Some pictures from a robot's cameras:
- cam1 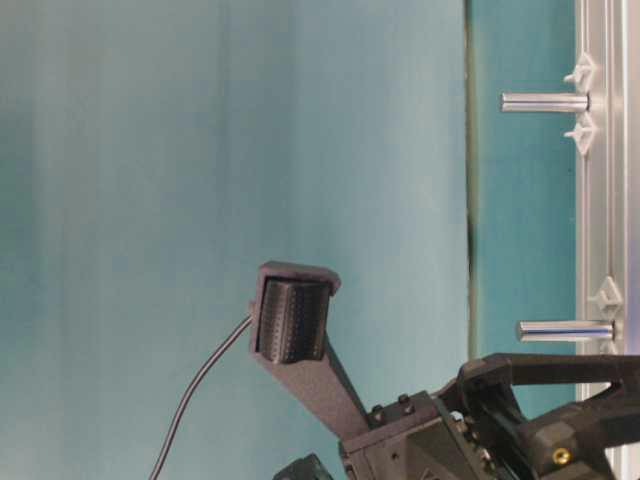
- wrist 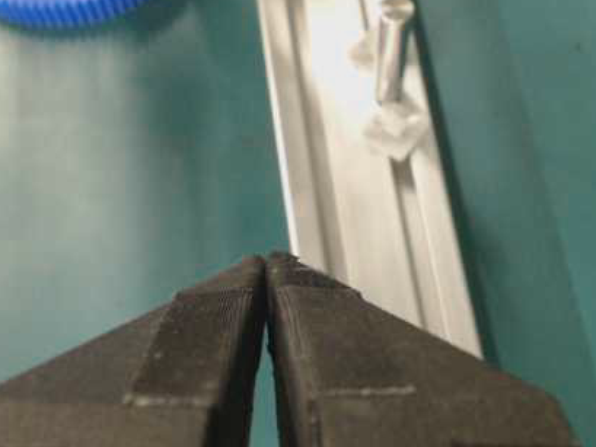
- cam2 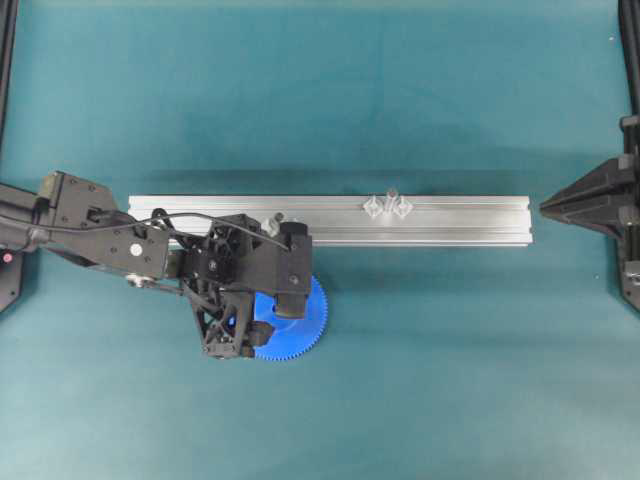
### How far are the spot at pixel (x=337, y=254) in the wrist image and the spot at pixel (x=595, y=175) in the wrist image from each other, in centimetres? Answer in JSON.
{"result_cm": 10.9}

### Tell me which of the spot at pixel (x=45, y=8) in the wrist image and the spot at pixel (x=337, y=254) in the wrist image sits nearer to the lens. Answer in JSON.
{"result": "spot at pixel (x=337, y=254) in the wrist image"}

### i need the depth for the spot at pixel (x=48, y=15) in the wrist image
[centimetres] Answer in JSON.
{"result_cm": 41.3}

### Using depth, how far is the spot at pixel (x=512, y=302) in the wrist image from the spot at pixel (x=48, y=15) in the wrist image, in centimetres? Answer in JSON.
{"result_cm": 23.1}

